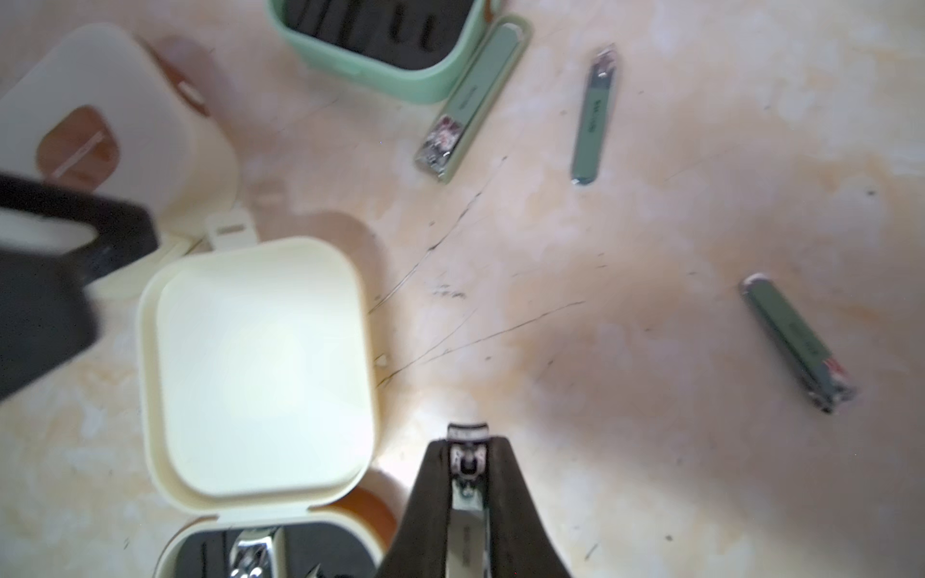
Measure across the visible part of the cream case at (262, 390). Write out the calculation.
Actual size: about 11.2 cm
Edge pixels: (141, 399), (373, 382)
Size in the image = sqrt((373 - 141)^2 + (399 - 382)^2) = 233 px
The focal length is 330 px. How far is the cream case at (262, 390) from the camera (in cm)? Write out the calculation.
Distance = focal length * actual size / size in the image = 330 * 11.2 / 233 = 15.9 cm
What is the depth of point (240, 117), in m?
0.18
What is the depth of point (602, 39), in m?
0.17
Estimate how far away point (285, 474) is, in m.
0.15
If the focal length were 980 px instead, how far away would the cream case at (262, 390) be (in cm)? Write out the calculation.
Distance = focal length * actual size / size in the image = 980 * 11.2 / 233 = 47.1 cm
